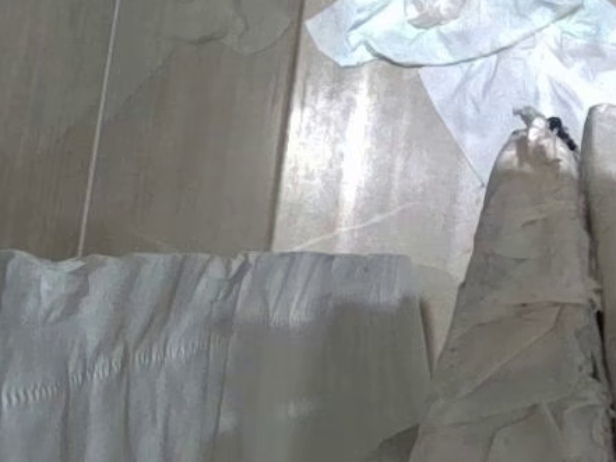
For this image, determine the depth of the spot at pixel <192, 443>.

Approximately 25.2 centimetres

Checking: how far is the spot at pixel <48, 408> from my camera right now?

Approximately 18.2 centimetres

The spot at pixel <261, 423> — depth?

Approximately 30.0 centimetres

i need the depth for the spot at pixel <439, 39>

Approximately 65.8 centimetres

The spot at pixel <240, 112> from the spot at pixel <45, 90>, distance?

Approximately 22.7 centimetres

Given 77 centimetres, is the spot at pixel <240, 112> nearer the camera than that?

Yes

